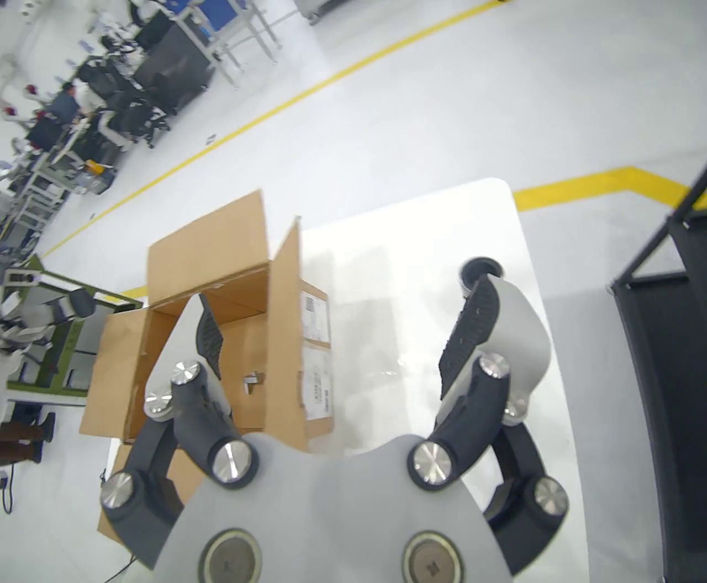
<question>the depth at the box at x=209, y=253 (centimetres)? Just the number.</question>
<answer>43</answer>
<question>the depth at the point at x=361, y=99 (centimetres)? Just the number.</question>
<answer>172</answer>
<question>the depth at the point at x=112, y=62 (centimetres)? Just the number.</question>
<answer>289</answer>
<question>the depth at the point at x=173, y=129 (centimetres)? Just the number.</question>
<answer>326</answer>
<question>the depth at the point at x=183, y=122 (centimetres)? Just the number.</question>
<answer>317</answer>
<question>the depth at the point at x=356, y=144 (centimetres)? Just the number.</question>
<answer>158</answer>
